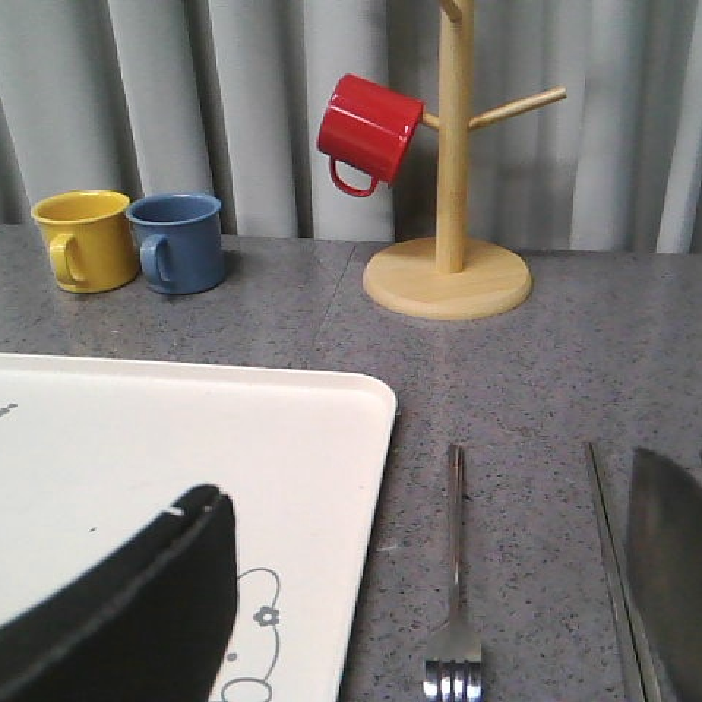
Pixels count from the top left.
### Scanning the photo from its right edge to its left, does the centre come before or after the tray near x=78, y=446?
before

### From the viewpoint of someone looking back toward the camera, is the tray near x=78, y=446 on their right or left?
right

